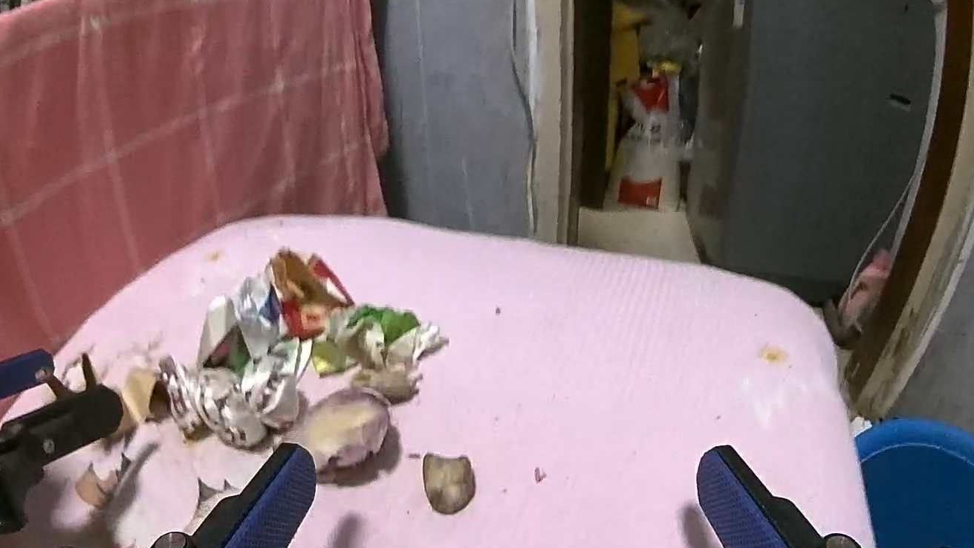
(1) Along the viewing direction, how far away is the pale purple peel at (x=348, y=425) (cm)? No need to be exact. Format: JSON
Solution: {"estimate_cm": 15}
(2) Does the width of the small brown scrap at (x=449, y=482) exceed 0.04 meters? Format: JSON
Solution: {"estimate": false}
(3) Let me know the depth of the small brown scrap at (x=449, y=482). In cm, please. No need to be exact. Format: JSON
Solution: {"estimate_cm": 14}
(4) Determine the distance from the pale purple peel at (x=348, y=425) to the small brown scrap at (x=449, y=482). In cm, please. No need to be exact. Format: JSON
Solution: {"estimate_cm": 4}
